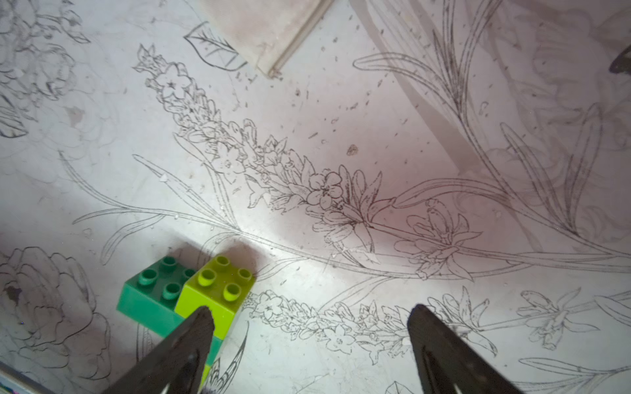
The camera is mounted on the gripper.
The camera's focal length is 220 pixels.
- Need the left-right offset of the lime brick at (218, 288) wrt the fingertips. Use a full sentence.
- The horizontal offset in the image from the tool tip to the lime brick at (218, 288) is 5.2 centimetres left.
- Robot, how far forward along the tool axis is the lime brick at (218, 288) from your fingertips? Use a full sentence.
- Along where the gripper points, the separation between its tips and the lime brick at (218, 288) is 2.5 centimetres.
